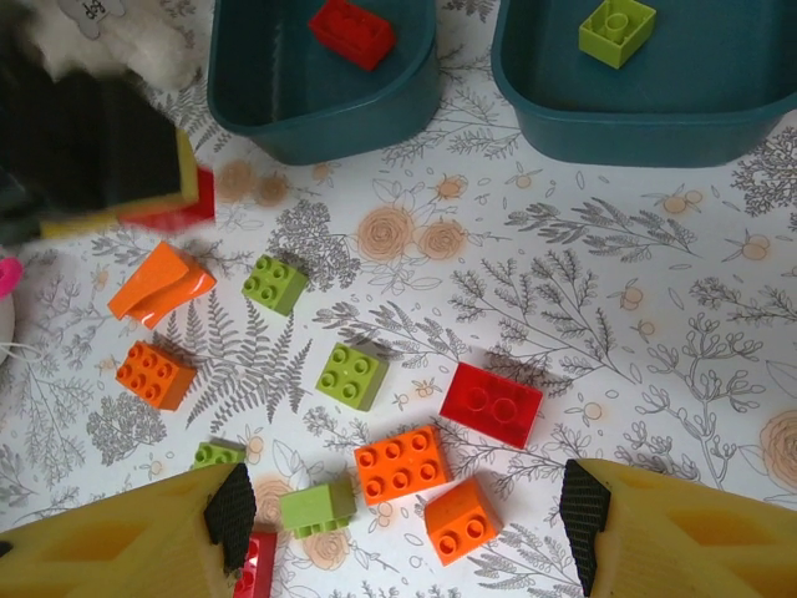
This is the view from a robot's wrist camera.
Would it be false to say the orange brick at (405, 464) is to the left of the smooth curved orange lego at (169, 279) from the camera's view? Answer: yes
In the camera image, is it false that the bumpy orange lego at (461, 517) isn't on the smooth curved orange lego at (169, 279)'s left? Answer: no
